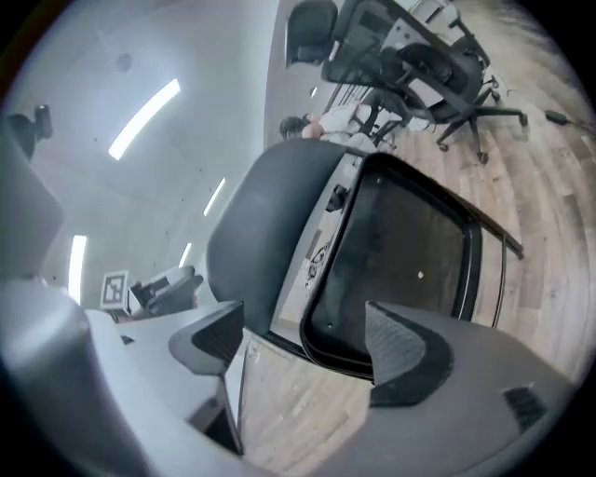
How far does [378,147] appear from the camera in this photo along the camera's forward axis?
167.0 cm
